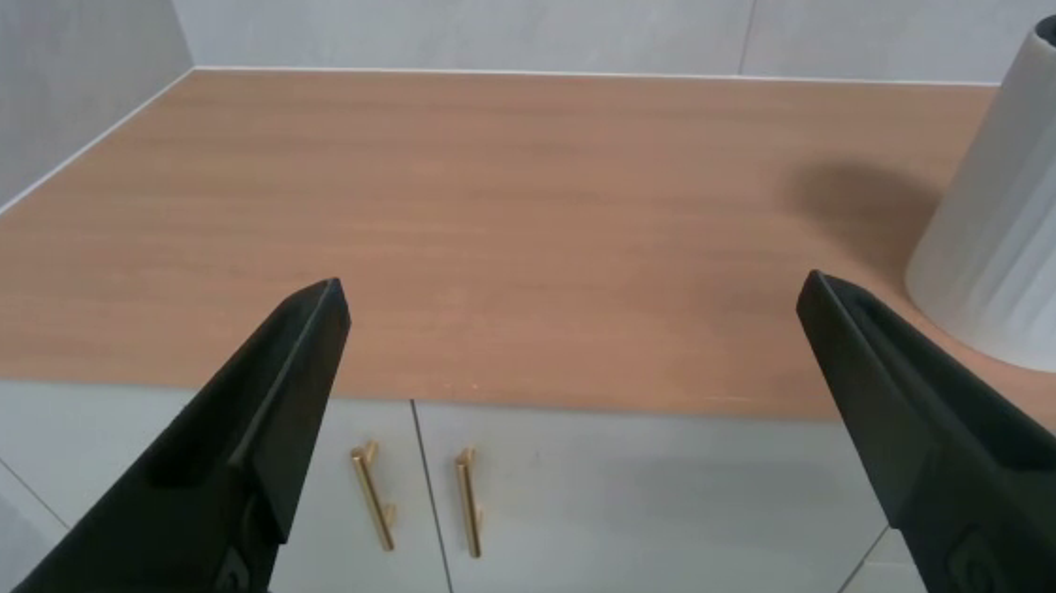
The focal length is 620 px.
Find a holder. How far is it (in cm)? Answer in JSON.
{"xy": [1041, 204], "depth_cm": 37.8}
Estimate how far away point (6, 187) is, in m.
0.604
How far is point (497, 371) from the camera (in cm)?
42.3
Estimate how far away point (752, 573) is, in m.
0.608
